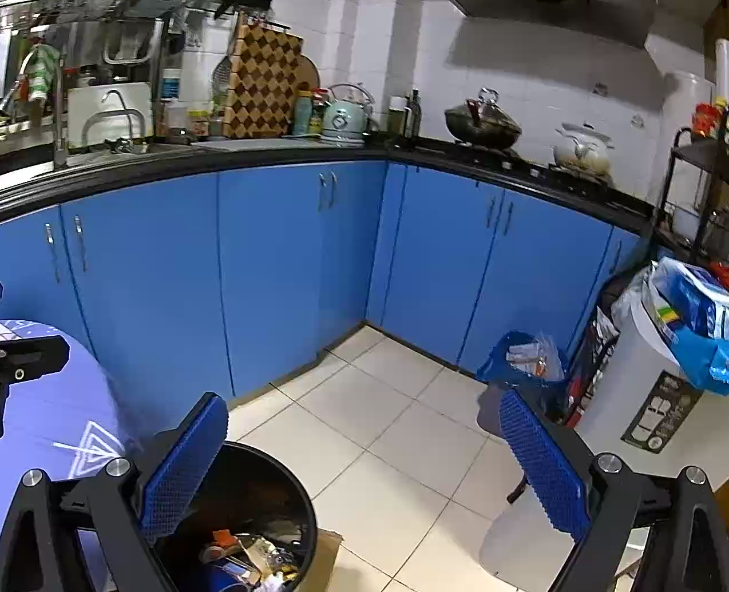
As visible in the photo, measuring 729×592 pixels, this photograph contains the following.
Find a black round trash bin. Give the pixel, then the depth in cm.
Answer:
[271, 477], 35.7 cm

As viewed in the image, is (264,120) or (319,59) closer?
(264,120)

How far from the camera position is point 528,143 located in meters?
1.375

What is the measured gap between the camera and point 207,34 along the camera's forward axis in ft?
3.039

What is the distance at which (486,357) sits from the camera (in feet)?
4.133

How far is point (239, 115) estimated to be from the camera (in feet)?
3.491

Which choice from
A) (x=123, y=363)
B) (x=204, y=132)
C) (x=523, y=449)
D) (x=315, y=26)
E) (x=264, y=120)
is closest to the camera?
(x=523, y=449)

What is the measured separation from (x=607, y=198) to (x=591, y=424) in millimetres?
1040

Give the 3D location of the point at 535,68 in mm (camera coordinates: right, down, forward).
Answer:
(784, -1034, 1217)

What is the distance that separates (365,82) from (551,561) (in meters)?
1.887

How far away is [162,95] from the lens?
2.926ft

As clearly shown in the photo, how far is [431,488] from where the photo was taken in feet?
2.891

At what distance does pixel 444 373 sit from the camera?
4.467ft

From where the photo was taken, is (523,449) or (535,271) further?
(535,271)

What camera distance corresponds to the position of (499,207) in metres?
1.052

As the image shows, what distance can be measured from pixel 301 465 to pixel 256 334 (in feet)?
1.348

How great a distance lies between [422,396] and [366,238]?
625mm

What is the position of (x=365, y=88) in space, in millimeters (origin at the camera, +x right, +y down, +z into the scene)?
(5, -988, 1466)
